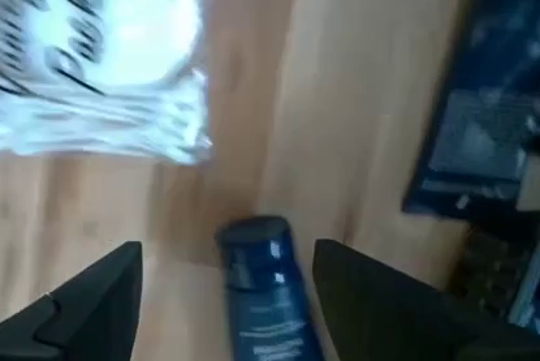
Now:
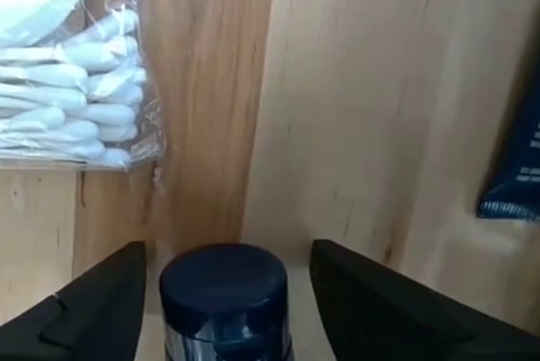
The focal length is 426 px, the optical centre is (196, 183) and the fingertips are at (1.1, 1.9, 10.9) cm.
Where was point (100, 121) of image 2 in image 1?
[179, 136]
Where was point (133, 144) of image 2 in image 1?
[194, 150]
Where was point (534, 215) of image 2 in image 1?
[435, 213]
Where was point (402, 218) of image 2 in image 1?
[355, 210]
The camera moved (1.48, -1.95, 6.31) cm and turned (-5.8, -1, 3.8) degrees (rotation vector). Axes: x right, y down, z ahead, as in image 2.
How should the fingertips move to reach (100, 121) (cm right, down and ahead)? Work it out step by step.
Match in image 1: (179, 136)
Lens distortion: small
With the camera's turn undone = (179, 136) rotated by (5.8, 1, -3.8) degrees = (182, 93)
Disparity in x = 182 - 100 = 82 px
Pixels from centre = 182 - 196 = -14 px
Depth = (focal length × move right - pixels from centre × move ahead) / disparity = (426 × 1.48 - (-14) × 6.31) / 82 = (630.48 - (-88.34)) / 82 = 718.82 / 82 = 8.8 cm
Right of the camera = (x - centre x) × depth / focal length = (100 - 196) × 8.8 / 426 = -2.0 cm
Down from the camera = (y - centre y) × depth / focal length = (121 - 183) × 8.8 / 426 = -1.3 cm
From the fingertips = (right, down, depth) - fingertips = (-2.0, -1.3, 8.8) - (1.1, 1.9, 10.9) = (-3.1, -3.2, -2.1) cm
Between the fingers? no
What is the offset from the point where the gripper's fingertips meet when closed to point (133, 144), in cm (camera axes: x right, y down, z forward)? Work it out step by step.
Match in image 1: (194, 150)
Lens distortion: small
With the camera's turn undone = (194, 150) rotated by (5.8, 1, -3.8) degrees = (198, 106)
Disparity in x = 198 - 133 = 65 px
Pixels from centre = 198 - 196 = 2 px
Depth = (focal length × move right - pixels from centre × move ahead) / disparity = (426 × 1.48 - 2 × 6.31) / 65 = (630.48 - 12.62) / 65 = 617.86 / 65 = 9.5 cm
Right of the camera = (x - centre x) × depth / focal length = (133 - 196) × 9.5 / 426 = -1.4 cm
Down from the camera = (y - centre y) × depth / focal length = (144 - 183) × 9.5 / 426 = -0.9 cm
From the fingertips = (right, down, depth) - fingertips = (-1.4, -0.9, 9.5) - (1.1, 1.9, 10.9) = (-2.5, -2.8, -1.4) cm
Between the fingers? no
